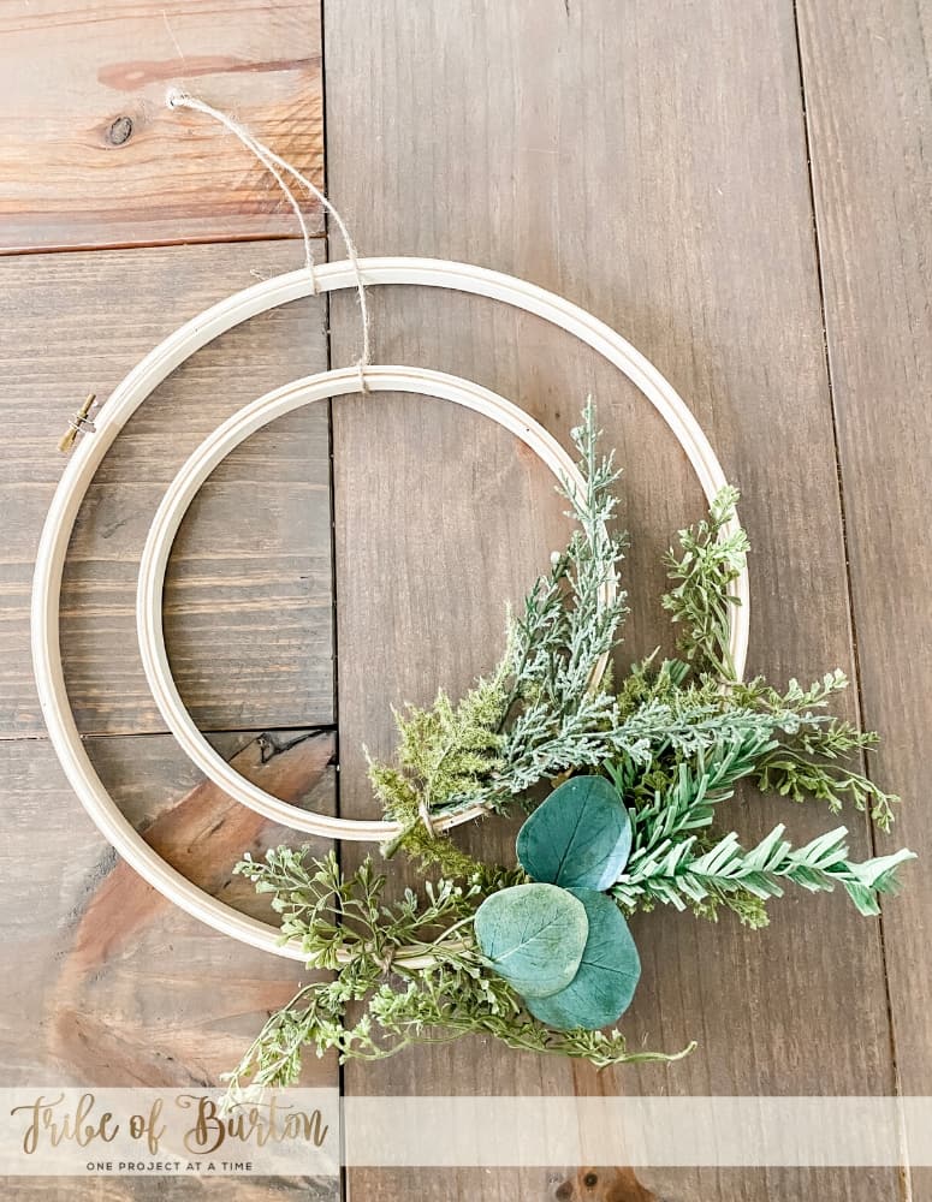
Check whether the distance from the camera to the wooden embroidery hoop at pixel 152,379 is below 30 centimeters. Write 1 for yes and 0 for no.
0
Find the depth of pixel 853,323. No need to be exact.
~63 centimeters.
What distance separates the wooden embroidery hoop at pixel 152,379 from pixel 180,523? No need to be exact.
~6 centimeters.
